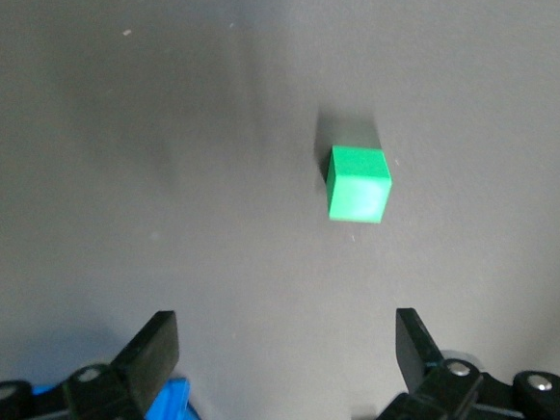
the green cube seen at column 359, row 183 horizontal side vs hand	right
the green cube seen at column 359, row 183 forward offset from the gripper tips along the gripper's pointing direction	7.1 centimeters
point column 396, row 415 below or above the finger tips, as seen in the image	below
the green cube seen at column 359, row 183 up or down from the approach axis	up
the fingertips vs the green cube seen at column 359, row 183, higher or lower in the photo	lower
